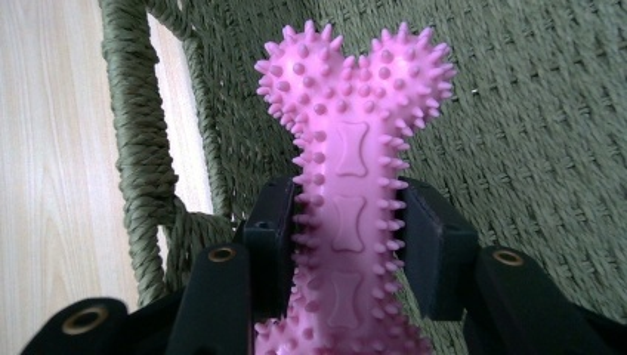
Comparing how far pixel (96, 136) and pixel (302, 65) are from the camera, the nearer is pixel (302, 65).
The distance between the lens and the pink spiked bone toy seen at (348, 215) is 0.07 metres.
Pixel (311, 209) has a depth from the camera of 0.07 metres.
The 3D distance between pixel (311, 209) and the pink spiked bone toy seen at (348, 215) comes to 0.01 metres.
